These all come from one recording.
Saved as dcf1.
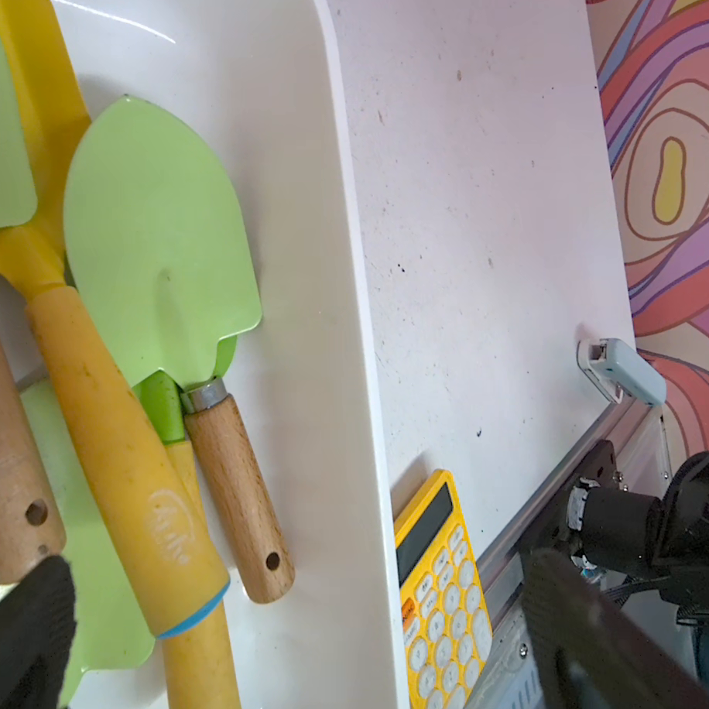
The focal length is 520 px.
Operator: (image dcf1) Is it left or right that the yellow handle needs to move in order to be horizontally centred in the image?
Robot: right
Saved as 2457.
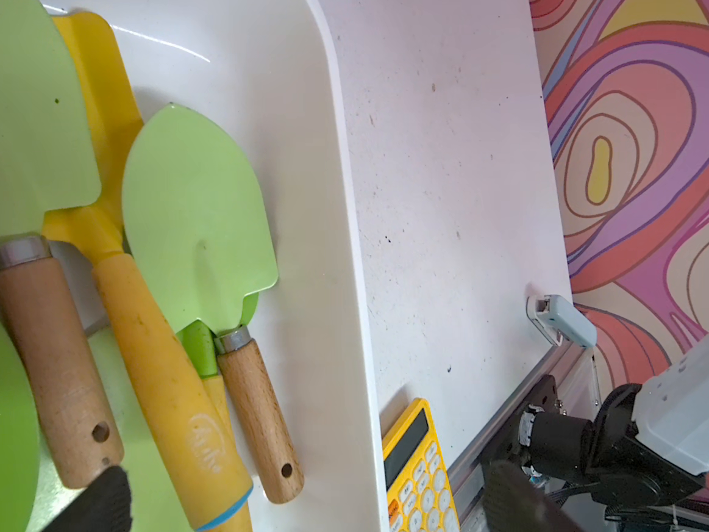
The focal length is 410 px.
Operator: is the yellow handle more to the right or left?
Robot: left
